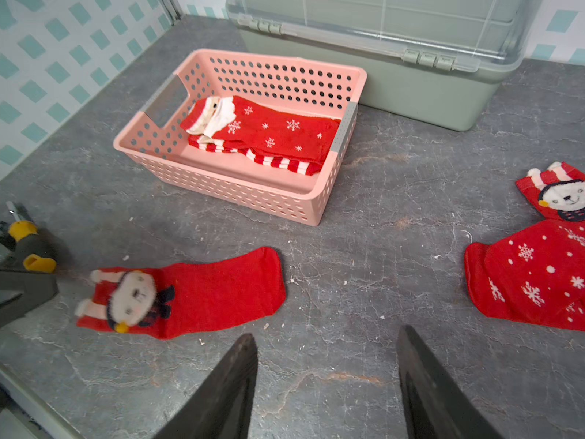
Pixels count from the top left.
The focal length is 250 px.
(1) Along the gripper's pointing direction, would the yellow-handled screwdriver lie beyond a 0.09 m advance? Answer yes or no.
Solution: yes
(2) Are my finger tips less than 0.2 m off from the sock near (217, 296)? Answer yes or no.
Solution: no
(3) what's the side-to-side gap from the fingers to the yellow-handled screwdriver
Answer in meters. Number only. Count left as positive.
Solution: +0.381
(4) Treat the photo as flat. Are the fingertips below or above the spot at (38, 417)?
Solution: above
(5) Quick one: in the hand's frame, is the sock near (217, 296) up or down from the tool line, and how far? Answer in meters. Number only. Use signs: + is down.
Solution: +0.131
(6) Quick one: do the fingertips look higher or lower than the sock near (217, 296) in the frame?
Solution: lower
